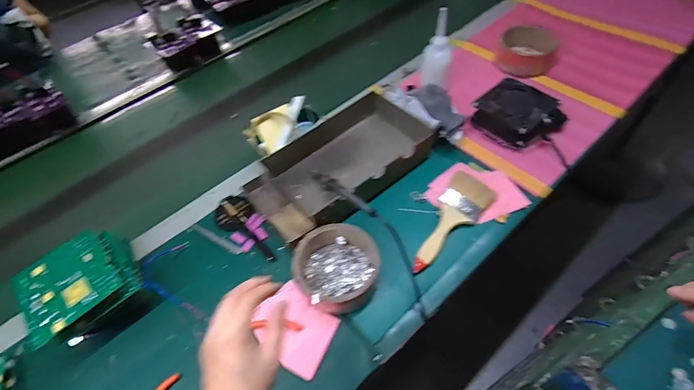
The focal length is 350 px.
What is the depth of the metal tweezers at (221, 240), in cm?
60.7
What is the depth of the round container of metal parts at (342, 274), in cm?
53.1
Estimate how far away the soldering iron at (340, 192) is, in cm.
58.0
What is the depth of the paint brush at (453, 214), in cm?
57.1
